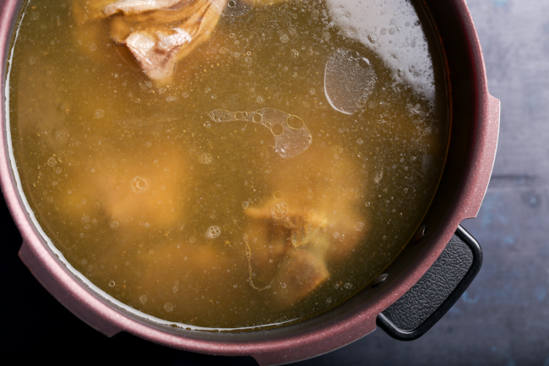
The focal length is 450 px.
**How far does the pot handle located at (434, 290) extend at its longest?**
I'd guess 68 mm.

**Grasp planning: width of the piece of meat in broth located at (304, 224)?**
Somewhere near 63 mm.

